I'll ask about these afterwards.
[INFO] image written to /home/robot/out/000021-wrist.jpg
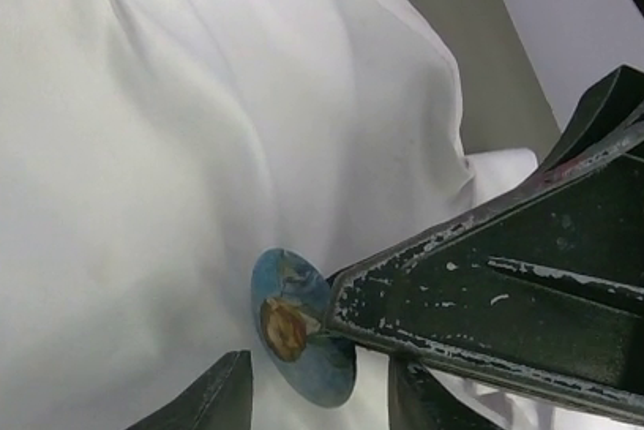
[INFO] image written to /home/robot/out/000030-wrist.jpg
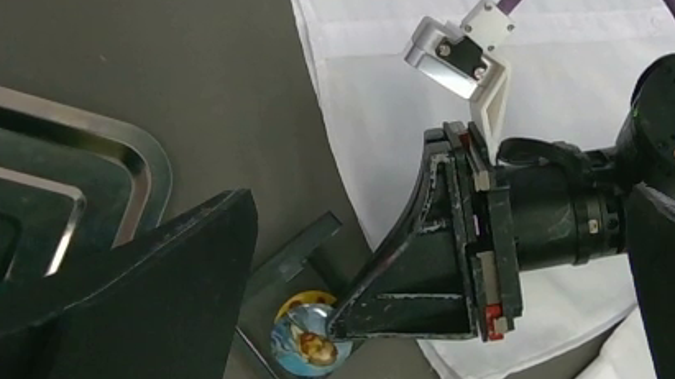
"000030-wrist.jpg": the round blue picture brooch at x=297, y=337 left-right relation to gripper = left
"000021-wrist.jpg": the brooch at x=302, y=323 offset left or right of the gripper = 0.004 m left
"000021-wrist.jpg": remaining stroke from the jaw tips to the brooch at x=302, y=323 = 0.007 m
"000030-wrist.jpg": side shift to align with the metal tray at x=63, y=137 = 0.211 m left
